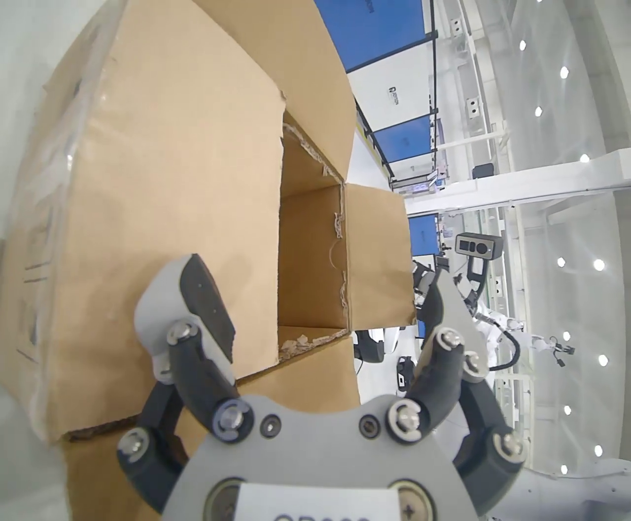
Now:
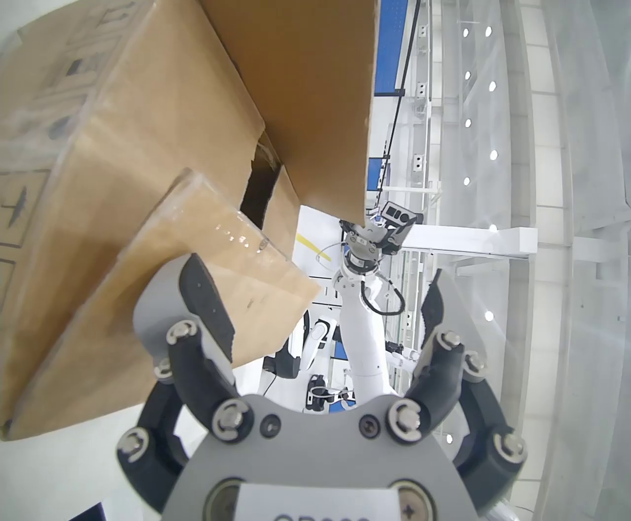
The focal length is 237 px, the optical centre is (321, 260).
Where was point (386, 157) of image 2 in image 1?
[434, 112]
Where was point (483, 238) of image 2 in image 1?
[575, 173]
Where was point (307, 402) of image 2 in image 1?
[400, 384]
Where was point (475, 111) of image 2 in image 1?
[527, 29]
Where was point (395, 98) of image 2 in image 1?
[428, 44]
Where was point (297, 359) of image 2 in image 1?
[381, 343]
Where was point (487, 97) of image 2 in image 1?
[537, 9]
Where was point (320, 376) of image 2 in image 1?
[408, 357]
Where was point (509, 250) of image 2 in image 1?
[611, 180]
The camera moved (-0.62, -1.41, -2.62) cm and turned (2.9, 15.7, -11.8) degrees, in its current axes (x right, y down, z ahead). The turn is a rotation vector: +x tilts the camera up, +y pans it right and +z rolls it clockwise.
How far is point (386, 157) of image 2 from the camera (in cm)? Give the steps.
Match in image 1: (434, 112)
Lens distortion: small
Without the rotation = (434, 112) rotated by (-2.9, -15.7, 11.8) degrees = (383, 158)
Parallax in x = 383 - 386 = -3 px, too small to triangulate
Depth by eye ≈ 381.2 cm
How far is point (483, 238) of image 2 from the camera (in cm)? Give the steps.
Match in image 1: (575, 173)
Lens distortion: too large to triangulate
Depth by eye ≈ 506.9 cm
